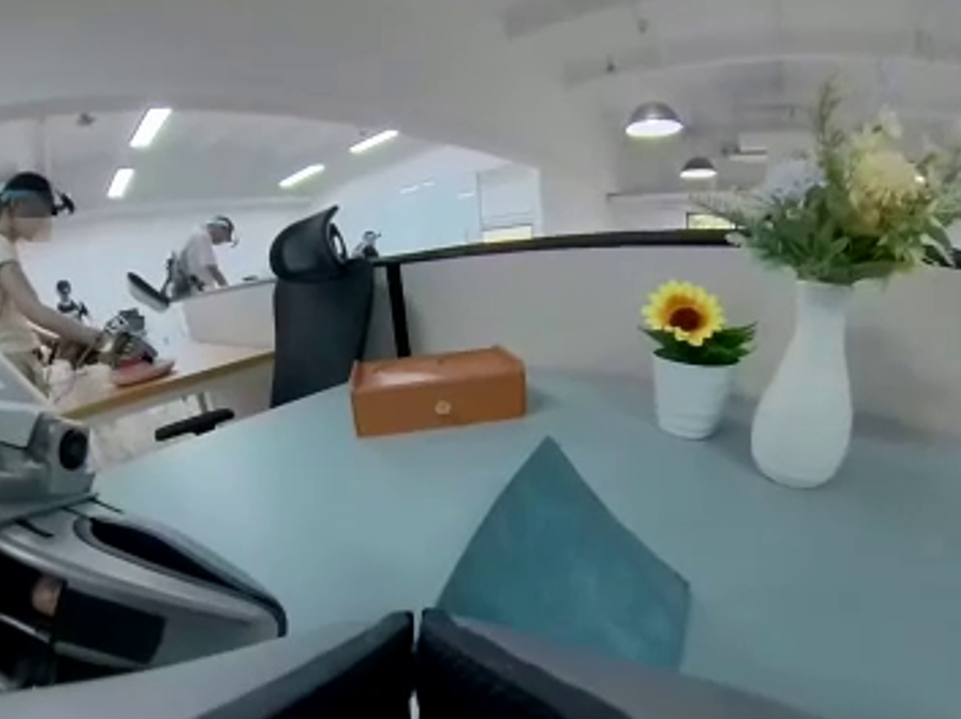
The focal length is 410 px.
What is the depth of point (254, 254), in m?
5.054
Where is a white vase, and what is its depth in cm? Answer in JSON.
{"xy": [687, 390], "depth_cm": 43.6}
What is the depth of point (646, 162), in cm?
482.5
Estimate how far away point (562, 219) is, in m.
4.935
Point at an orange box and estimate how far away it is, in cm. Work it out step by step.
Pixel: (469, 385)
Edges: (351, 401), (524, 380)
Size in pixels = sqrt((524 - 351)**2 + (401 - 380)**2) = 174 px
Real size ~ 23.8 cm
Distance from the camera = focal length * real size / size in pixels = 410 * 23.8 / 174 = 56.1 cm
